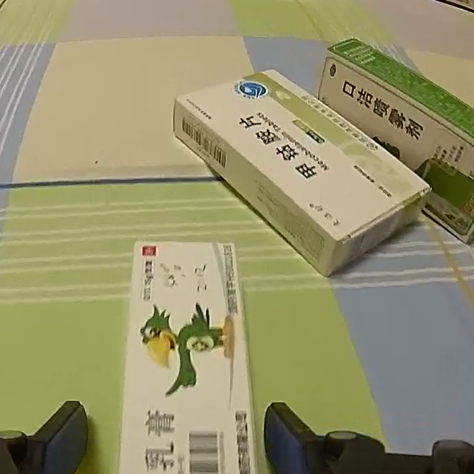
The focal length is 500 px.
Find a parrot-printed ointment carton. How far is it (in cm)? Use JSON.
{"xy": [188, 466], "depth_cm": 15.9}
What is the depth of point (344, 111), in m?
0.241
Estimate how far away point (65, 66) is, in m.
0.322
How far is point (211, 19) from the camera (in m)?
0.377
